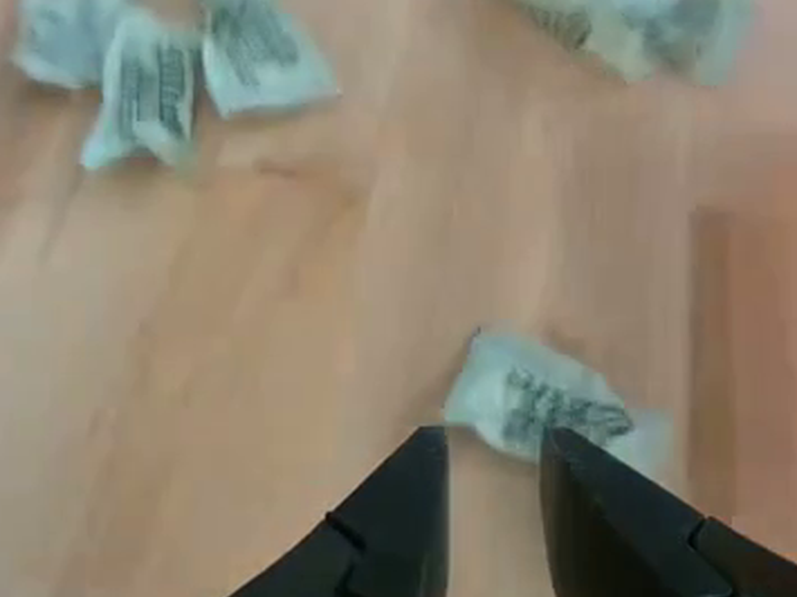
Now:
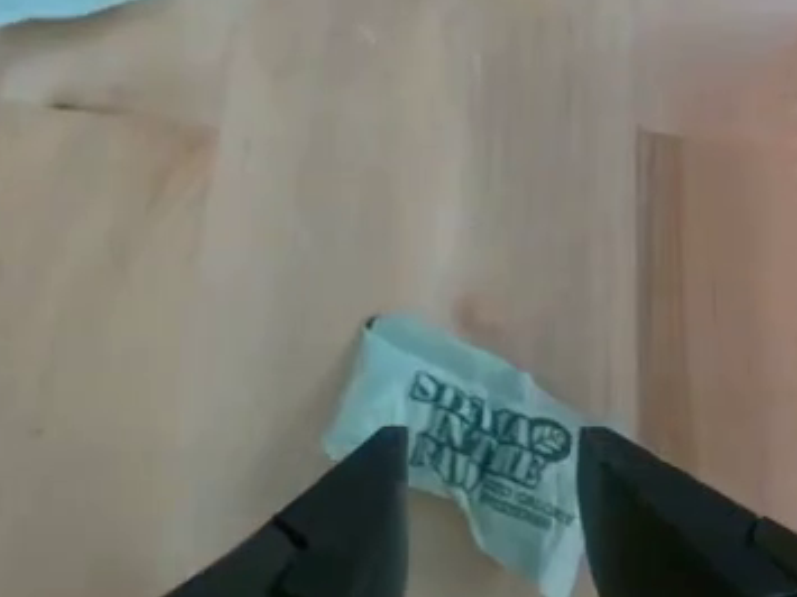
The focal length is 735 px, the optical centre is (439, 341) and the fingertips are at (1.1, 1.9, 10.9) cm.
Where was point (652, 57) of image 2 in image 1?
[706, 154]
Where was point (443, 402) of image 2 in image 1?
[533, 388]
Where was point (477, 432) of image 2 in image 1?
[558, 412]
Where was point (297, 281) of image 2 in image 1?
[424, 300]
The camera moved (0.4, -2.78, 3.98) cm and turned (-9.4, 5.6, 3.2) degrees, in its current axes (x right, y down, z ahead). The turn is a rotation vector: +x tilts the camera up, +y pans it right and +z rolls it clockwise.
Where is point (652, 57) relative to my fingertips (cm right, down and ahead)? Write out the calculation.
Match in image 1: (706, 154)
Lens distortion: small
With the camera's turn undone = (706, 154) rotated by (9.4, -5.6, -3.2) degrees = (626, 13)
Disparity in y = 13 - 57 = -44 px
Pixels from centre = 13 - 341 = -328 px
Depth = (focal length * move down - pixels from centre * move ahead) / disparity = (735 * (-2.78) - (-328) * 3.98) / (-44) = (-2043.3 - (-1305.44)) / (-44) = -737.86 / (-44) = 16.8 cm
Right of the camera = (x - centre x) * depth / focal length = (652 - 439) * 16.8 / 735 = 4.9 cm
Down from the camera = (y - centre y) * depth / focal length = (57 - 341) * 16.8 / 735 = -6.5 cm
Offset = (right, down, depth) - fingertips = (4.9, -6.5, 16.8) - (1.1, 1.9, 10.9) = (3.8, -8.4, 5.9) cm
Between the fingers? no
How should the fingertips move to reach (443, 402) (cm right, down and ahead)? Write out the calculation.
Match in image 1: (533, 388)
Lens distortion: small
With the camera's turn undone = (533, 388) rotated by (9.4, -5.6, -3.2) degrees = (460, 264)
Disparity in y = 264 - 402 = -138 px
Pixels from centre = 264 - 341 = -77 px
Depth = (focal length * move down - pixels from centre * move ahead) / disparity = (735 * (-2.78) - (-77) * 3.98) / (-138) = (-2043.3 - (-306.46)) / (-138) = -1736.84 / (-138) = 12.6 cm
Right of the camera = (x - centre x) * depth / focal length = (443 - 439) * 12.6 / 735 = 0.1 cm
Down from the camera = (y - centre y) * depth / focal length = (402 - 341) * 12.6 / 735 = 1.0 cm
Offset = (right, down, depth) - fingertips = (0.1, 1.0, 12.6) - (1.1, 1.9, 10.9) = (-1.0, -0.9, 1.7) cm
Between the fingers? no
